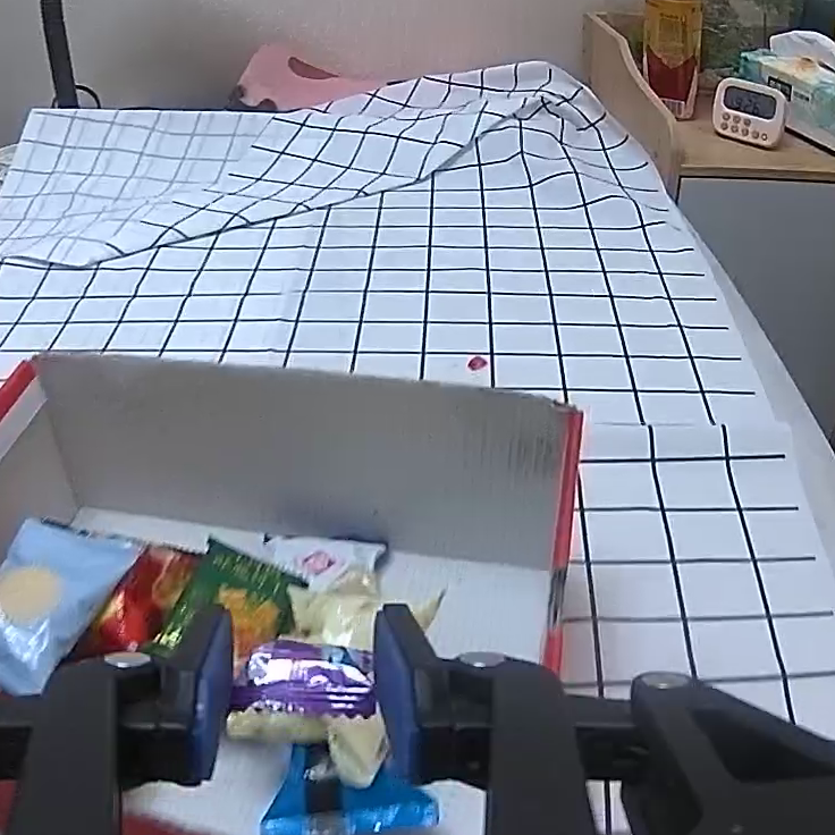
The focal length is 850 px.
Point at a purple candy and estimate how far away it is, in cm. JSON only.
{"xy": [287, 675], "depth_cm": 13.6}
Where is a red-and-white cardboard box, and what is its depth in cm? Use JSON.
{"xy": [124, 445], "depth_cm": 45.7}
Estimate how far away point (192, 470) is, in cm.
45.4
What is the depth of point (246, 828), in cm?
33.4
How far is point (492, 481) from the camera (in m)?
0.402
